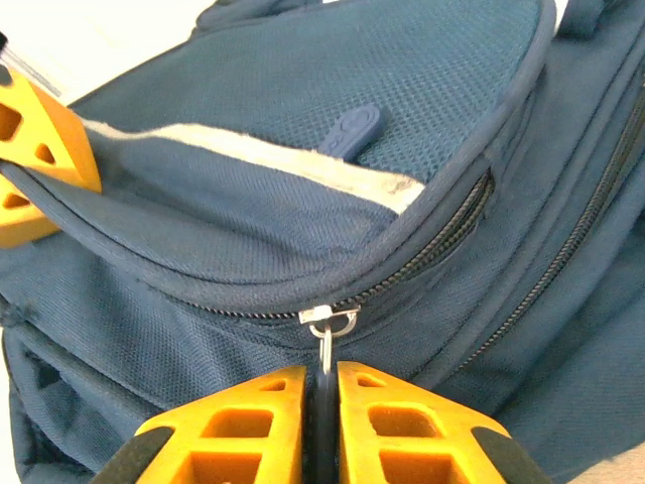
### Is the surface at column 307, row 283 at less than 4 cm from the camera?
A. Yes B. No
B. No

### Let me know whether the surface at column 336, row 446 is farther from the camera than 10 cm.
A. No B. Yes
A. No

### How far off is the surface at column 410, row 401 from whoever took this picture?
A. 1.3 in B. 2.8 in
B. 2.8 in

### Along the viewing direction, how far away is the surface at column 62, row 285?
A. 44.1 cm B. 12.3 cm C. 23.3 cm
B. 12.3 cm

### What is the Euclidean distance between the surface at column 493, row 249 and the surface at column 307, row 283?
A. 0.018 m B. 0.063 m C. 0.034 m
B. 0.063 m

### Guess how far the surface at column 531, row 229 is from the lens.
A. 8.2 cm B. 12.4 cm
B. 12.4 cm

